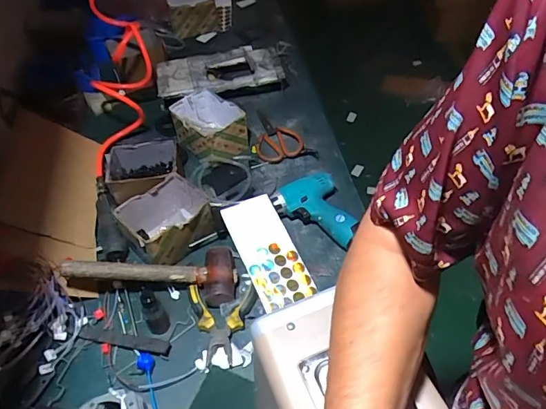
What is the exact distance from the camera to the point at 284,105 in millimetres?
1135

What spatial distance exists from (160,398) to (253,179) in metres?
0.468

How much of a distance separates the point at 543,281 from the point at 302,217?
0.651 m

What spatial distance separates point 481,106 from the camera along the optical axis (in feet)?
0.847

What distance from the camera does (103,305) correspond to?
2.468 ft

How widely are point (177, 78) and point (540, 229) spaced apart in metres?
0.980

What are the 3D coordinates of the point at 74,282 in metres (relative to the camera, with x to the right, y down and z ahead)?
(-0.332, 0.131, 0.731)

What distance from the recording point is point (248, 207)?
84.4 cm

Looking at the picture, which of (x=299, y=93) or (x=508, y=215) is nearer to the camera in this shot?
(x=508, y=215)

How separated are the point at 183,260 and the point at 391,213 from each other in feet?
1.752

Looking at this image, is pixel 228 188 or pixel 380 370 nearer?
pixel 380 370

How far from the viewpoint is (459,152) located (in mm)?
276

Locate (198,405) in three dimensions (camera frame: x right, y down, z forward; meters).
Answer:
(-0.109, 0.295, 0.642)

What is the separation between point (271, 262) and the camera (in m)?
0.768

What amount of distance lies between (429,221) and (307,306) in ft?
0.657

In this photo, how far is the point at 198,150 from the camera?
0.953 metres

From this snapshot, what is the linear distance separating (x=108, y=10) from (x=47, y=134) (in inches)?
13.91

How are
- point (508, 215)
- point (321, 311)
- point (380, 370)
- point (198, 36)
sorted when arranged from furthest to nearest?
point (198, 36) > point (321, 311) > point (380, 370) > point (508, 215)

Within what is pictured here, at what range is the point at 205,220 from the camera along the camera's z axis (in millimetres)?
785

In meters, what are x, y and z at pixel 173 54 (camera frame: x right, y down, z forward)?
(-0.266, -0.400, 1.169)

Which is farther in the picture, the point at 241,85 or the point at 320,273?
the point at 241,85

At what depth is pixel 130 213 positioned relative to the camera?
800 mm

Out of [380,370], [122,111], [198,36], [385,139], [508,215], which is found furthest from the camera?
[385,139]
